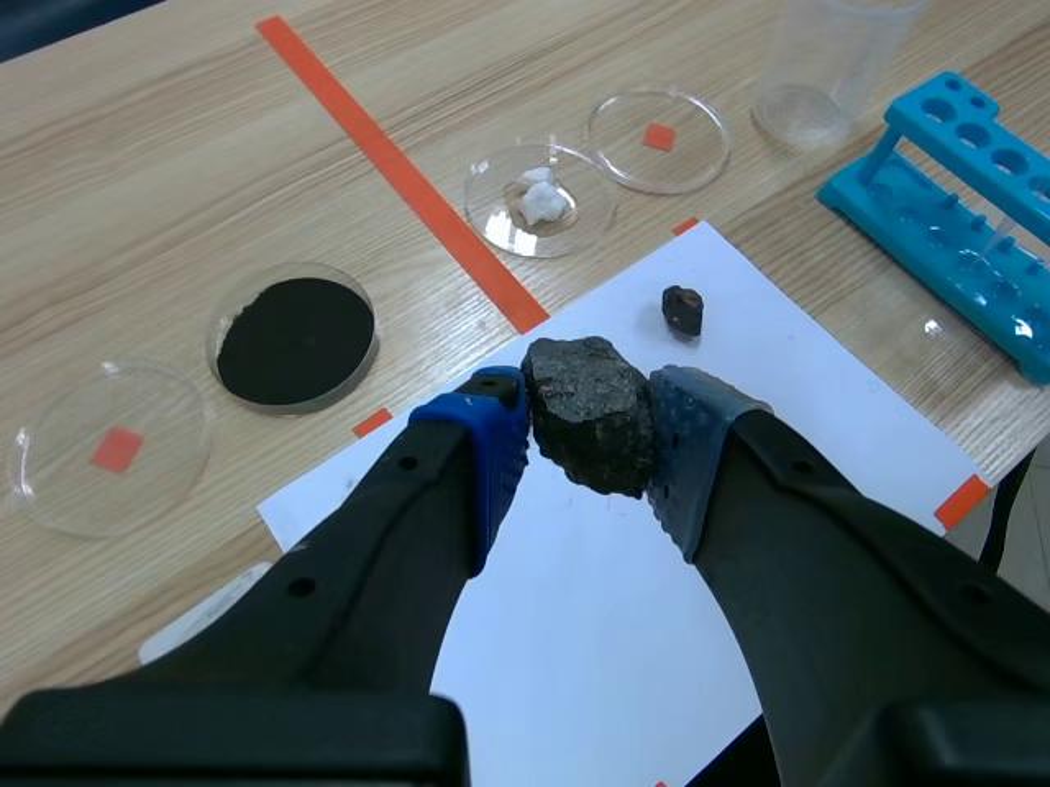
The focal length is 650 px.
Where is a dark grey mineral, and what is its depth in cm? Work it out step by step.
Location: (683, 304)
Endpoints: (683, 287), (683, 333)
Size in the image = 333 − 287 = 46 px
True size ≈ 2.4 cm
Depth = focal length × true size / size in the image = 650 × 2.4 / 46 = 33.9 cm
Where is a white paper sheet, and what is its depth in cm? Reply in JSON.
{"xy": [593, 668], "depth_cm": 27.1}
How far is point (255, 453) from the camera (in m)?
0.309
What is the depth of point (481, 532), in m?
0.118
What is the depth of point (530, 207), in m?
0.366
